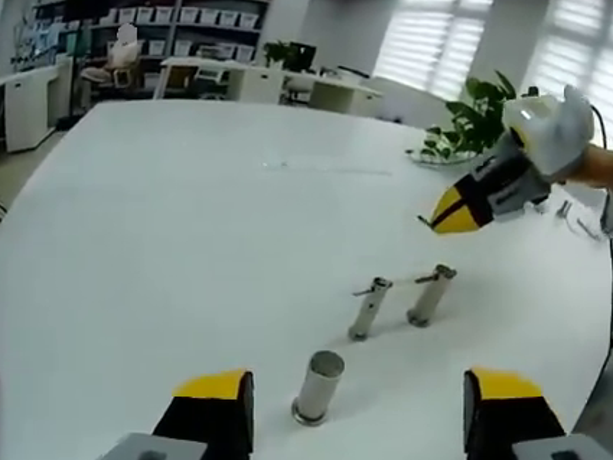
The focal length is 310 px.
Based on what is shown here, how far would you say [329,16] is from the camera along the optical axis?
4.540 m

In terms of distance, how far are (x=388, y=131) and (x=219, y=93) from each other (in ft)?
12.179

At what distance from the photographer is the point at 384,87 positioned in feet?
12.012

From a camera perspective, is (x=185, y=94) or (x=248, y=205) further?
(x=185, y=94)

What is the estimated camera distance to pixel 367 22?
3.973m

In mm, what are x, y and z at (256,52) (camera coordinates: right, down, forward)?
(-931, -2911, 4393)

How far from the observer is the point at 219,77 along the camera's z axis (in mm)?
3923

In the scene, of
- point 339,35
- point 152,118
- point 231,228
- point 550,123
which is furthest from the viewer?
point 339,35

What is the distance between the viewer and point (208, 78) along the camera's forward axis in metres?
3.930

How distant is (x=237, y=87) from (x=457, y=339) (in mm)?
3157

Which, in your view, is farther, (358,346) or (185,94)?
(185,94)

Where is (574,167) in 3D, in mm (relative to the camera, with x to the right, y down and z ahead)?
(238, -61, 192)

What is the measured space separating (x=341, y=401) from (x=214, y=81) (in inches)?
181.66

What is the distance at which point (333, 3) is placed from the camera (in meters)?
4.410

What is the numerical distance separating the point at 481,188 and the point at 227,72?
14.689ft

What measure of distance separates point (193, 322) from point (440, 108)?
11.021 ft

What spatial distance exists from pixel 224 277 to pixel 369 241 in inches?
7.83

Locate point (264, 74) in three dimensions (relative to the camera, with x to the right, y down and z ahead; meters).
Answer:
(-0.446, -1.491, 2.654)

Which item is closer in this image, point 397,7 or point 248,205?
point 248,205

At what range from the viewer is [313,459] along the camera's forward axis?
0.157 metres

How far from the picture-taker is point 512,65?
6.608ft

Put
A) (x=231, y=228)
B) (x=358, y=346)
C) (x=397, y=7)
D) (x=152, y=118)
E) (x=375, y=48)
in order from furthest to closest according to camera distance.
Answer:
(x=375, y=48), (x=397, y=7), (x=152, y=118), (x=231, y=228), (x=358, y=346)

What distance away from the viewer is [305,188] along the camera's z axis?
494 mm
